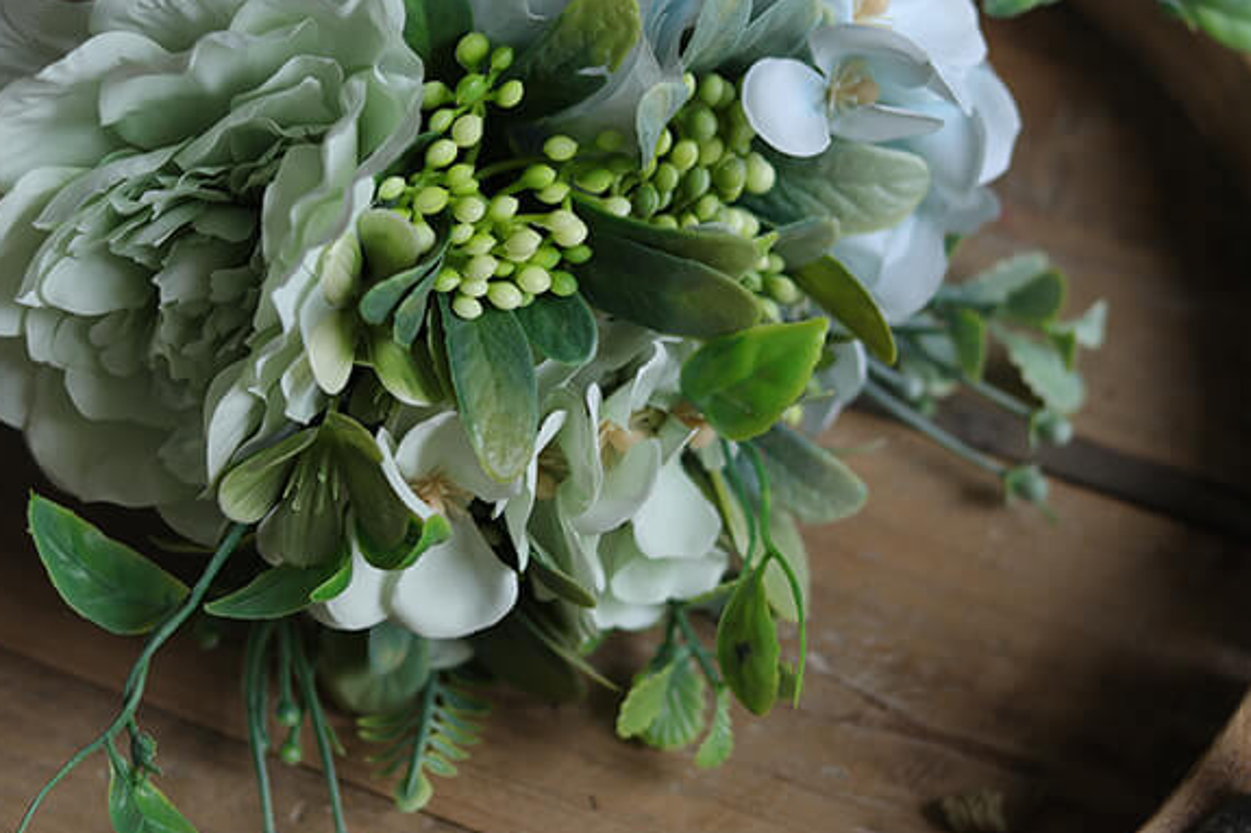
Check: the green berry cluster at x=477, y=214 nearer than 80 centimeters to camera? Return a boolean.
True
